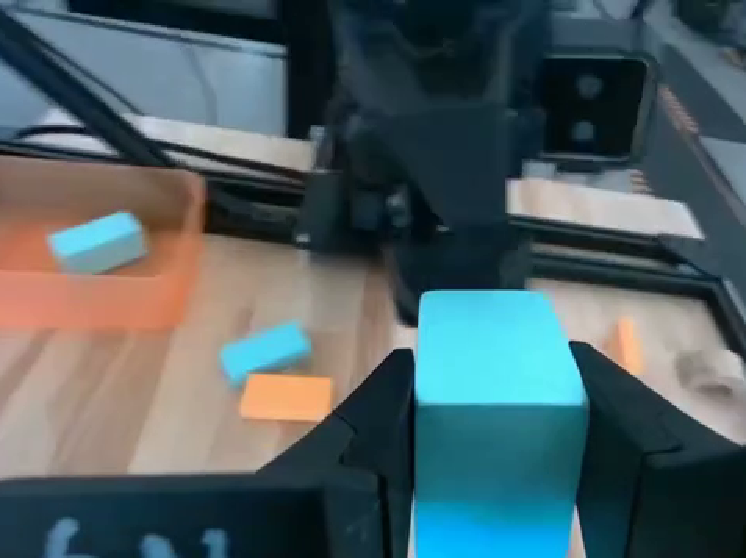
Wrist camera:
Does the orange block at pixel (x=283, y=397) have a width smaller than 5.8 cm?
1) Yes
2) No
1
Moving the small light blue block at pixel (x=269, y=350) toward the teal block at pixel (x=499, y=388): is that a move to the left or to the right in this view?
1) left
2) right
2
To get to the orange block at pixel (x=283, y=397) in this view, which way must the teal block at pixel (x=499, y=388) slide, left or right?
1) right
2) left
2
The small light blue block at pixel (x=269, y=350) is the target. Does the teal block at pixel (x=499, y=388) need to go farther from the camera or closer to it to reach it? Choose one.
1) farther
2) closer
1
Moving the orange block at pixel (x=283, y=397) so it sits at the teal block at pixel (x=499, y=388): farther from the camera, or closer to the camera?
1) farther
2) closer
2
